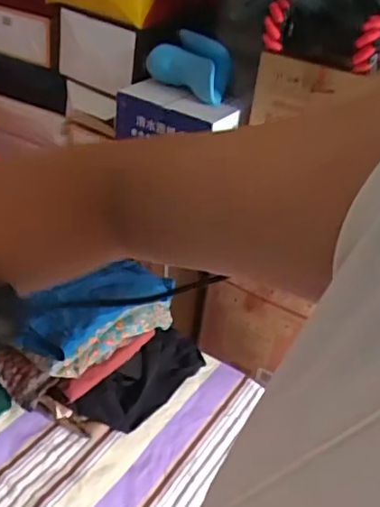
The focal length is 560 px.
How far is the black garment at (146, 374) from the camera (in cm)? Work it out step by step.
Opposite edges: (87, 421), (187, 336)
Real size ≈ 28.9 cm
Apparent size = √((187 - 87)² + (421 - 336)²) = 131 px
Depth = focal length × real size / apparent size = 560 × 28.9 / 131 = 123.5 cm
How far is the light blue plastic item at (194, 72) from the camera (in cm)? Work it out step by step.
Opposite edges: (150, 52), (227, 88)
Real size ≈ 19.6 cm
Apparent size = √((227 - 150)² + (88 - 52)²) = 85 px
Depth = focal length × real size / apparent size = 560 × 19.6 / 85 = 129.1 cm
